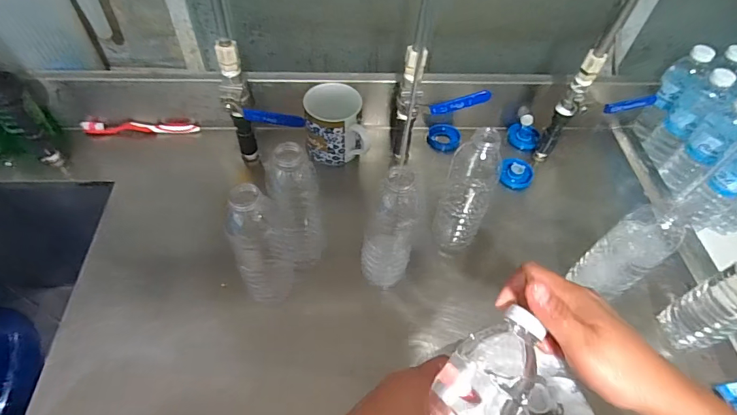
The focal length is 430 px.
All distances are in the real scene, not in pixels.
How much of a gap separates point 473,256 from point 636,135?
41.7 centimetres

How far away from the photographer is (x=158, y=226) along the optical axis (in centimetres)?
63.3

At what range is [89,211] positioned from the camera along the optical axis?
0.794 metres

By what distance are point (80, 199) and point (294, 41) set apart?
1.601ft

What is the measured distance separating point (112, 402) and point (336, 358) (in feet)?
0.854

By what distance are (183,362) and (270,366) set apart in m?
0.101

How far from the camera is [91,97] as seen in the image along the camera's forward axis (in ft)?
2.303

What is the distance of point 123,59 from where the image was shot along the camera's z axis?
786 millimetres

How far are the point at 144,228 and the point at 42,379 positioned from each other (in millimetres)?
216

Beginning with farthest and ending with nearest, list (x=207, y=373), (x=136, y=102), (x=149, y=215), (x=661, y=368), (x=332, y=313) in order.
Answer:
(x=136, y=102)
(x=149, y=215)
(x=332, y=313)
(x=207, y=373)
(x=661, y=368)

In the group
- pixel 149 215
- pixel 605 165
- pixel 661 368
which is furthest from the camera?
pixel 605 165

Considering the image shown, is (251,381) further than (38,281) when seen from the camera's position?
No

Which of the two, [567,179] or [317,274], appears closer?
[317,274]

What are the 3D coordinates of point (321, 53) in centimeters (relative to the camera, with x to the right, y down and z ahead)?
(-8.3, -27.1, 75.5)

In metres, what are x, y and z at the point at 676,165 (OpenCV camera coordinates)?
(0.506, -0.069, 0.703)

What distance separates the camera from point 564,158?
84.6 cm

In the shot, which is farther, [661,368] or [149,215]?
[149,215]

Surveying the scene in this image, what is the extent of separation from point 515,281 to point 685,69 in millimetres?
629

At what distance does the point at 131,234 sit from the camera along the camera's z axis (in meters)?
0.610

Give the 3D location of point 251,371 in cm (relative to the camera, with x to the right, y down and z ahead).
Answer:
(-14.1, 19.8, 51.9)

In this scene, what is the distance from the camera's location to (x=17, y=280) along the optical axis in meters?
0.829

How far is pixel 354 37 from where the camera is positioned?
741 mm

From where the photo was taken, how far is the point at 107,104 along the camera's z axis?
0.709 m
